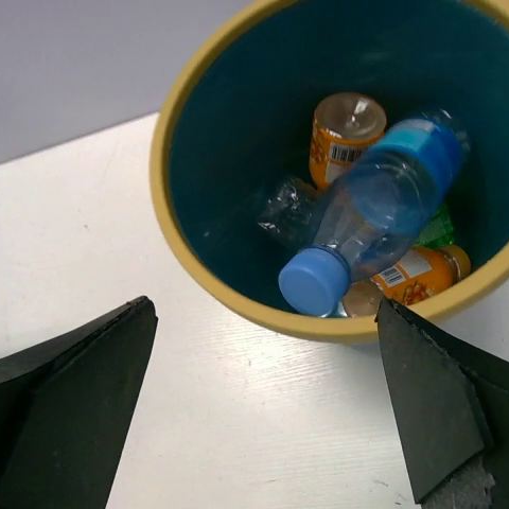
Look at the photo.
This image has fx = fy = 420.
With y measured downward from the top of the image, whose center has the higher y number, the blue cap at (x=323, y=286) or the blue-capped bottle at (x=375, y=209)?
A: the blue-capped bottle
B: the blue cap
B
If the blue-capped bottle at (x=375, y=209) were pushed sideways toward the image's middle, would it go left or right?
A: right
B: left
B
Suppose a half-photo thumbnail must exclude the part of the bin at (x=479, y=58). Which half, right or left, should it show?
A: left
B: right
A
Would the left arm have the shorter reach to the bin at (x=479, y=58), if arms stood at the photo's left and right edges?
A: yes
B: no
B
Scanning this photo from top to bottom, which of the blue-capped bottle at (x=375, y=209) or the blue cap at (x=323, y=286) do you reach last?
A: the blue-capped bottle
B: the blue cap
B
